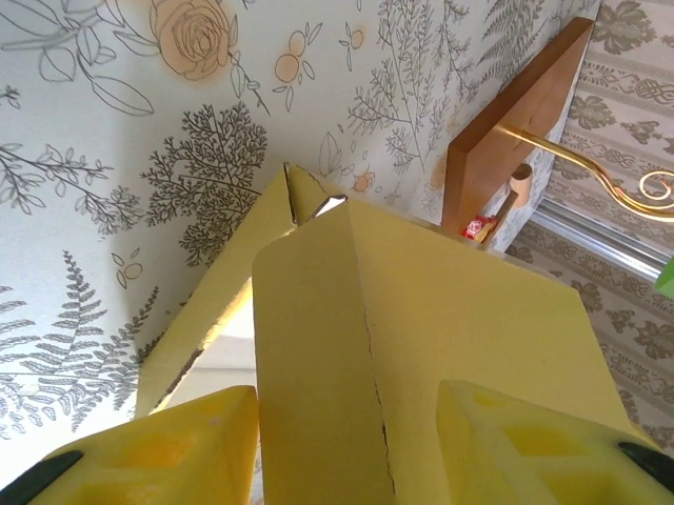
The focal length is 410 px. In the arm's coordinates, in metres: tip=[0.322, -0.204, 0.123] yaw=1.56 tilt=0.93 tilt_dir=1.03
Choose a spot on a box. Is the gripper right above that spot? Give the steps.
Box: at (453, 305)
Where the gripper would land: (348, 403)
Error right in the picture ≈ 0.052 m
Error up in the picture ≈ -0.019 m (measured in the arm's xy plane; from this camera angle, the point appears above the landing spot)
Picture right, in the arm's axes = (cos(yaw), sin(yaw)) = (cos(1.56), sin(1.56)) = (0.011, 1.000)
Picture up, in the arm's axes = (-sin(yaw), cos(yaw)) = (-1.000, 0.011)
Move = error right × picture right + error up × picture up = 0.052 × (0.011, 1.000) + (-0.019) × (-1.000, 0.011) = (0.020, 0.052) m
Goal = tip + move = (0.322, -0.204) + (0.020, 0.052) = (0.342, -0.152) m
Length of the move = √(0.020² + 0.052²) = 0.056 m
Lined up (within 0.02 m)? 0.056 ≥ 0.02, so no
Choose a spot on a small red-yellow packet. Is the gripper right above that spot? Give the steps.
Small red-yellow packet: at (478, 226)
Where the gripper would land: (348, 403)
Error right in the picture ≈ 0.308 m
Error up in the picture ≈ -0.234 m (measured in the arm's xy plane; from this camera angle, the point appears above the landing spot)
Picture right, in the arm's axes = (cos(yaw), sin(yaw)) = (cos(1.56), sin(1.56)) = (0.011, 1.000)
Picture up, in the arm's axes = (-sin(yaw), cos(yaw)) = (-1.000, 0.011)
Move = error right × picture right + error up × picture up = 0.308 × (0.011, 1.000) + (-0.234) × (-1.000, 0.011) = (0.237, 0.305) m
Goal = tip + move = (0.322, -0.204) + (0.237, 0.305) = (0.559, 0.101) m
Length of the move = √(0.237² + 0.305²) = 0.386 m
Lined up (within 0.02 m)? 0.386 ≥ 0.02, so no
